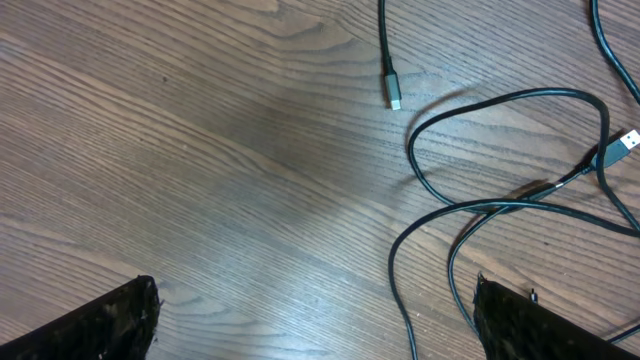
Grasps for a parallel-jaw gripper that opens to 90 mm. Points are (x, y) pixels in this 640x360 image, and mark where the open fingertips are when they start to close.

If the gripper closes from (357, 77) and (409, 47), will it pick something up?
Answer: No

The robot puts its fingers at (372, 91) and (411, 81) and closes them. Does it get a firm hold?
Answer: Yes

